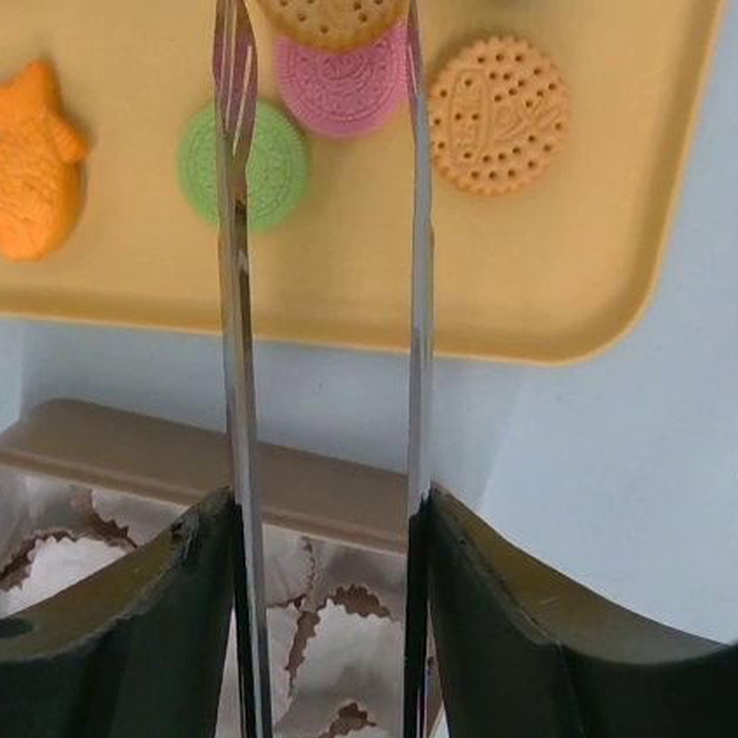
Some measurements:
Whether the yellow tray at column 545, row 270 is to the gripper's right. yes
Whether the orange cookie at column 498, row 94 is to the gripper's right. yes
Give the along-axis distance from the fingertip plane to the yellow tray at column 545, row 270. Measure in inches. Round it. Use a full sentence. Ignoring sideways offset, the yellow tray at column 545, row 270 is ahead of the fingertips along the tool axis by 4 in.
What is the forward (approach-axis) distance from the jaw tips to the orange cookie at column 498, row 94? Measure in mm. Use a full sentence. Ignoring sideways offset, the orange cookie at column 498, row 94 is ahead of the fingertips along the tool axis by 135 mm.
